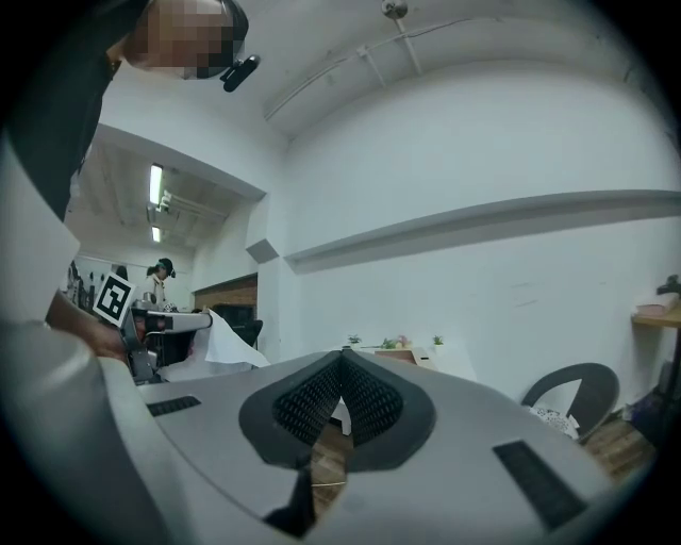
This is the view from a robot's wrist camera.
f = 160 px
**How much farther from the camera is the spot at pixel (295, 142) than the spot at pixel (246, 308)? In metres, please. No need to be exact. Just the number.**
0.6

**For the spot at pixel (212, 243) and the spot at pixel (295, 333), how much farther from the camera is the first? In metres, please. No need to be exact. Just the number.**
1.8

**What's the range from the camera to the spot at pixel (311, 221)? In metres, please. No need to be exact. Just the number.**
1.3

